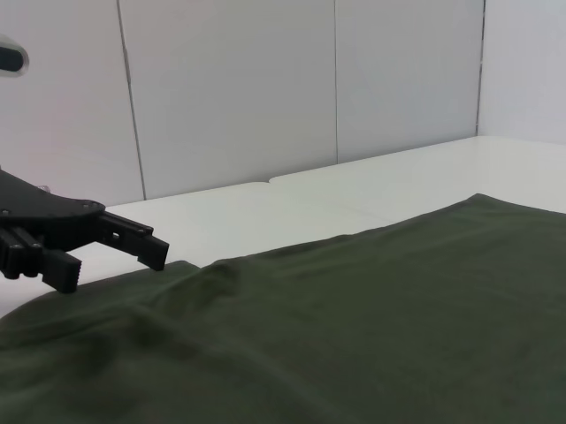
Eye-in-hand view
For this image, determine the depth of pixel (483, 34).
It's about 119.2 cm away.
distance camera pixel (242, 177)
I'd estimate 95.8 cm.
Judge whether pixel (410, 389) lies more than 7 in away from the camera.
Yes
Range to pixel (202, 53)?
86.4 cm from the camera.
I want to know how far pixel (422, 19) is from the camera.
Approximately 109.9 cm.
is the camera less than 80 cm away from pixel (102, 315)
Yes
